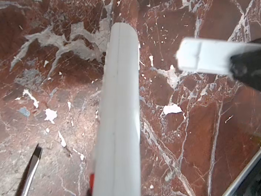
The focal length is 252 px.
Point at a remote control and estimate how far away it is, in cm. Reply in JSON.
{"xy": [116, 155], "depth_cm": 9.2}
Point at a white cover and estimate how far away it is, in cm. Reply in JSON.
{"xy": [201, 56], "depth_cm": 18.7}
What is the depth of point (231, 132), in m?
0.333
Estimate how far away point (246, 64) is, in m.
0.167
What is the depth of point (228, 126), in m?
0.329
